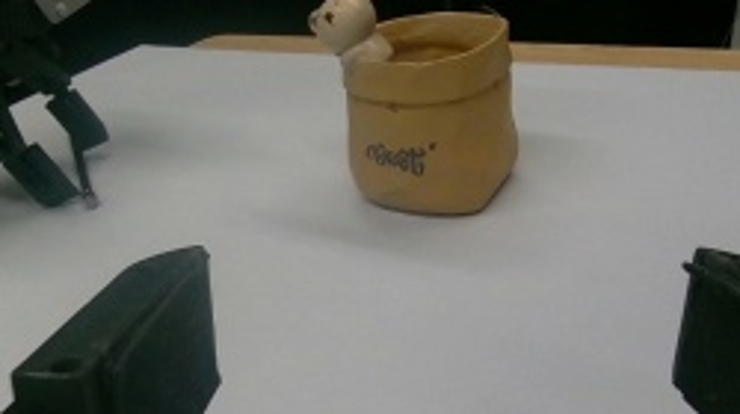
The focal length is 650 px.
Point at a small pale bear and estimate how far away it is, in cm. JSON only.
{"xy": [344, 19], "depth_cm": 27.4}
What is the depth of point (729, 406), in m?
0.09
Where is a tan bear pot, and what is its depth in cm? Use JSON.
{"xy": [430, 128], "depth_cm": 28.1}
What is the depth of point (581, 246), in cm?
27.2
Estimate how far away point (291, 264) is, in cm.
29.8
